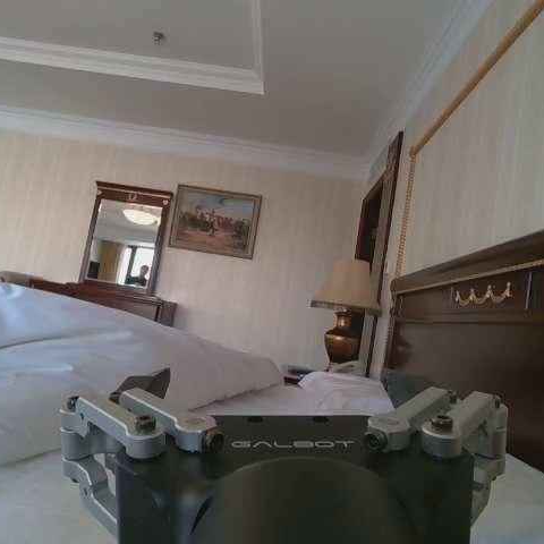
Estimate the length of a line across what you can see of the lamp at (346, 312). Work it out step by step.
Actual size ≈ 56.4 cm
Edges: (334, 263), (357, 353)
Apparent size = √((357 − 334)² + (353 − 263)²) = 93 px
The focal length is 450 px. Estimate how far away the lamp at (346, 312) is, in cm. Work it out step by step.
Depth = focal length × actual size ÷ apparent size = 450 × 56.4 ÷ 93 = 272.9 cm
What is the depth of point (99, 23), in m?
2.859
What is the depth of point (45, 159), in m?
4.200
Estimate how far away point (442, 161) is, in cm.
200.7
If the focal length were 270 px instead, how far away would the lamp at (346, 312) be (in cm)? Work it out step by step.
Depth = focal length × actual size ÷ apparent size = 270 × 56.4 ÷ 93 = 163.7 cm
